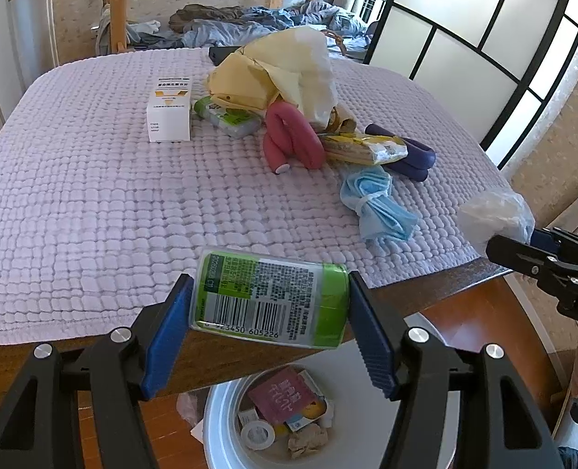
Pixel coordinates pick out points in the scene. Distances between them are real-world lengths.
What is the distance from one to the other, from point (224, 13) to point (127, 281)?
2.35 metres

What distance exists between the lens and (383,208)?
20.7 centimetres

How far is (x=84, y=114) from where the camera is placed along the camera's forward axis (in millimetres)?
224

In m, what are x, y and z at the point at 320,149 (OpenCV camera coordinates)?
(0.027, -0.071, 0.231)

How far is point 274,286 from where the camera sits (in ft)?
0.37

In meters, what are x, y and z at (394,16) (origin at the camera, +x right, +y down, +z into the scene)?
(0.517, -0.989, 0.952)

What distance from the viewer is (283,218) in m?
0.21

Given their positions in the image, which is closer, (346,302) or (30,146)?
(346,302)

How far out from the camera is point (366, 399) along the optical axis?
1.374 ft

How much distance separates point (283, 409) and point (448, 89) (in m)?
1.34

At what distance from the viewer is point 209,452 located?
6.79 inches

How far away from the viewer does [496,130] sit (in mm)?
962

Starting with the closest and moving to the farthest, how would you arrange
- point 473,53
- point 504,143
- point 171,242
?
point 171,242 < point 473,53 < point 504,143

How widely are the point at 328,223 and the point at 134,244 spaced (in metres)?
0.14

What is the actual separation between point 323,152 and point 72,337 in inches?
9.24

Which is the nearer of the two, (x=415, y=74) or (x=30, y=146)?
(x=30, y=146)

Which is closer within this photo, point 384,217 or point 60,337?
point 60,337

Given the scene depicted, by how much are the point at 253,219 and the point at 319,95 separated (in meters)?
0.13

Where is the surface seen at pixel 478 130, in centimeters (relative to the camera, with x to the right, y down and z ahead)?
(88.7, -45.5, 102.6)

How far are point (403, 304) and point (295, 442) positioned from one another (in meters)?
0.34

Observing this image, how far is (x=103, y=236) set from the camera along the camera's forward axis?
0.16 metres

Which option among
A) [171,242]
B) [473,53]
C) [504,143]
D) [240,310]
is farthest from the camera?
[504,143]

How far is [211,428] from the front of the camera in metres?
0.19
